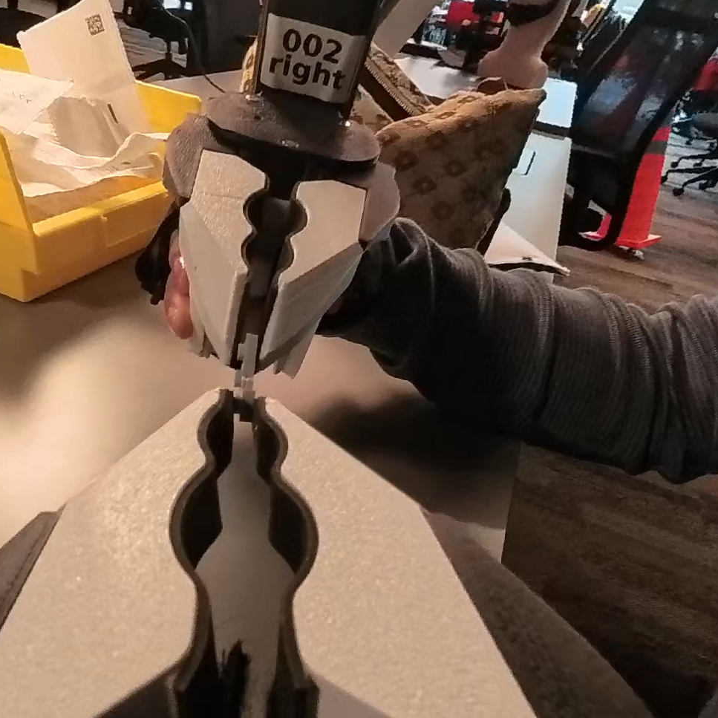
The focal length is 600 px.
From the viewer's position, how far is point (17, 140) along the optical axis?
0.382m

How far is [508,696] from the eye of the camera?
2.64 inches

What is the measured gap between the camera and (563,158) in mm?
1340

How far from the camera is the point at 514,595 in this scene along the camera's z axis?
0.271ft

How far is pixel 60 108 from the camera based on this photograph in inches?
16.83

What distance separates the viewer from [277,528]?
0.346 feet

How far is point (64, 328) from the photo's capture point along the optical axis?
34.6 cm

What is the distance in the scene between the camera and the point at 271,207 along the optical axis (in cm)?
25.2

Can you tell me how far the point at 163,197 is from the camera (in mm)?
450
